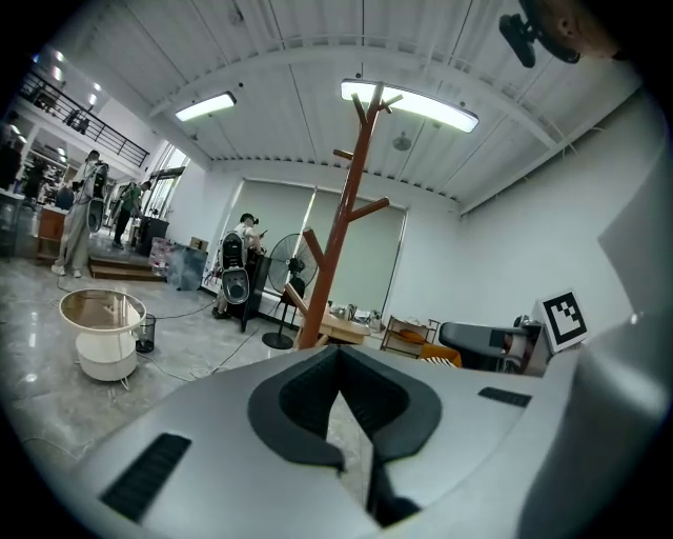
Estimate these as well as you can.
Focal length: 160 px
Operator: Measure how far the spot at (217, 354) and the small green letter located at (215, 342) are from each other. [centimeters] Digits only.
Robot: not in frame
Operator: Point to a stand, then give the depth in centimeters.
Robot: (331, 246), 31 cm
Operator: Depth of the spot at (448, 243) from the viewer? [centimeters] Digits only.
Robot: 242
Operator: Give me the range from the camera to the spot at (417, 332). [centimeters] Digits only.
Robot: 224
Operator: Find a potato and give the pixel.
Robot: no potato in this image
